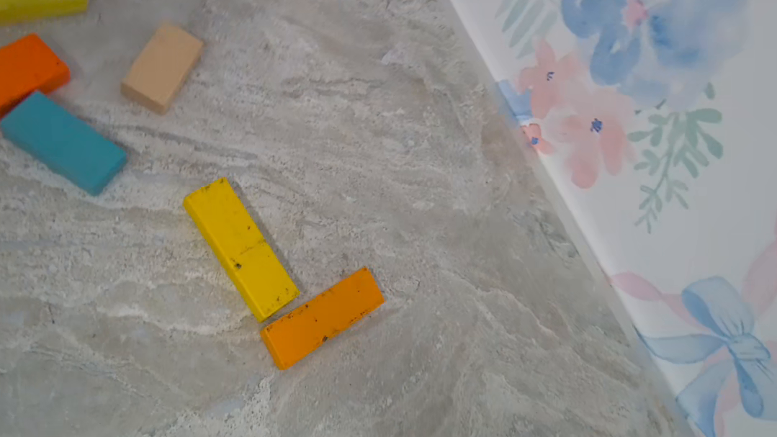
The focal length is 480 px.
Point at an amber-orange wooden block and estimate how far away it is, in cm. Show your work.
Pixel: (322, 317)
Edges: (270, 352), (376, 282)
Size in the image = √((376 − 270)² + (352 − 282)²) = 127 px
Actual size ≈ 8.7 cm
Depth = focal length × actual size / size in the image = 480 × 8.7 / 127 = 32.9 cm
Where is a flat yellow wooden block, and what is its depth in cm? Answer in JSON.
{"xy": [240, 248], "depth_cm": 31.5}
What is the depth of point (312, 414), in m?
0.319
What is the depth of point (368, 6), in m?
0.463
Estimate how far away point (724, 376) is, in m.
0.472
